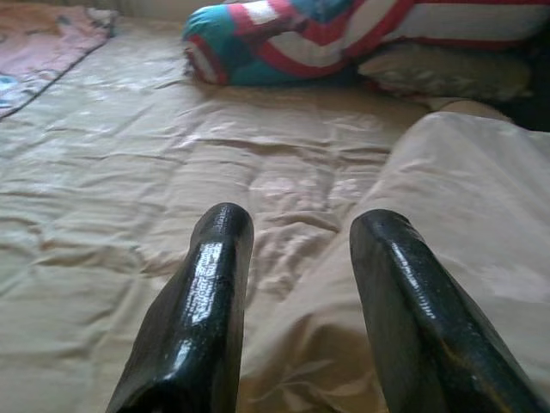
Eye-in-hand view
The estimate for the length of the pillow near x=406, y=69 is 411mm.
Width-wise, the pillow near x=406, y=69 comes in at 108mm.
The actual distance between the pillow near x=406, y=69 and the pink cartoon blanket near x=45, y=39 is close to 983mm.
